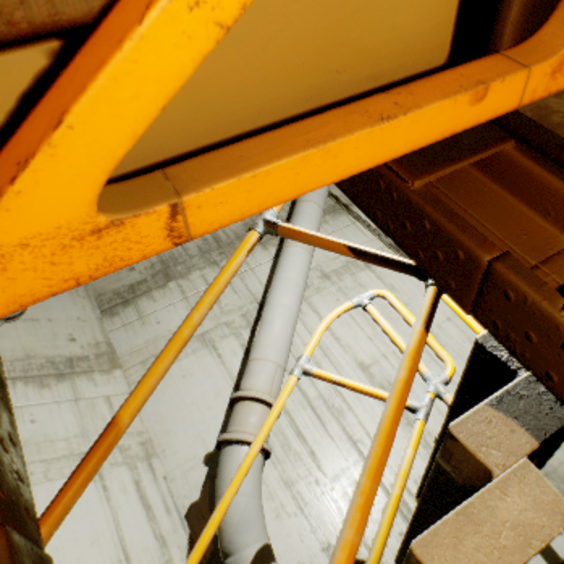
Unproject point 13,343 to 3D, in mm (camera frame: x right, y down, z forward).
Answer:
(-3715, 825, 7528)

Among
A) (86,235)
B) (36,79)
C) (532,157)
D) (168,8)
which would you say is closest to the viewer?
(168,8)

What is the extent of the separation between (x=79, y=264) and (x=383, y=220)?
3.80 ft

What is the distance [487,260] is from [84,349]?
7.58 m

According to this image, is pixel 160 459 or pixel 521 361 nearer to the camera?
pixel 521 361

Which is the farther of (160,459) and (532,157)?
(160,459)

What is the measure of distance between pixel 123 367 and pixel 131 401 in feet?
20.3

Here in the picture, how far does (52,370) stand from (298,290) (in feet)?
11.7

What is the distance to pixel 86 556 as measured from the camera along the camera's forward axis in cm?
581

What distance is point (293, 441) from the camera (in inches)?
282

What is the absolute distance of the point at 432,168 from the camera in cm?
162

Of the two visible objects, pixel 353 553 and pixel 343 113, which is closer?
pixel 343 113

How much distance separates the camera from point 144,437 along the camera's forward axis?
7305 millimetres

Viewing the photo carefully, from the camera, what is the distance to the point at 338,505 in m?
6.62

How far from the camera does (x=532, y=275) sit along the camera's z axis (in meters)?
1.34

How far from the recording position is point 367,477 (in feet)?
6.42

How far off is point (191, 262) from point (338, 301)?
2763mm

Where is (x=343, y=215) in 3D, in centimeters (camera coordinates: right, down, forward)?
(122, -132, 999)

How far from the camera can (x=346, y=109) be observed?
1031 mm

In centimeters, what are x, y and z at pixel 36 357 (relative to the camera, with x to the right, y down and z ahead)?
(-339, 103, 751)

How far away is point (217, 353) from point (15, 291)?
24.3 feet

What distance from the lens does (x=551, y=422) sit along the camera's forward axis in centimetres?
195

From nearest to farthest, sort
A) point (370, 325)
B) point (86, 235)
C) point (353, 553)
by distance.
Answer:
point (86, 235)
point (353, 553)
point (370, 325)
